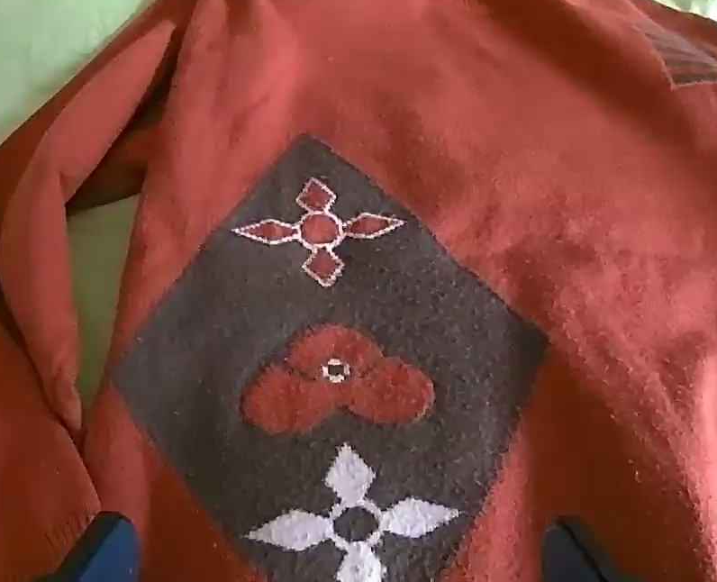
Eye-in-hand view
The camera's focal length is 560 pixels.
Based on this photo, what's the distance between the spot at (47,134) and the rust-red knit sweater near (576,264)?
Answer: About 10.5 inches.
What's the straight distance from the spot at (331,250) over to the spot at (565,219)?
Answer: About 4.7 inches.
Measure the straight-line distance from the spot at (163,218) to the spot at (696,554).
Answer: About 10.2 inches.
Say the depth of the rust-red knit sweater near (576,264).
Answer: About 9.9 inches.
What's the depth to the spot at (163,218)?
Answer: About 9.5 inches.
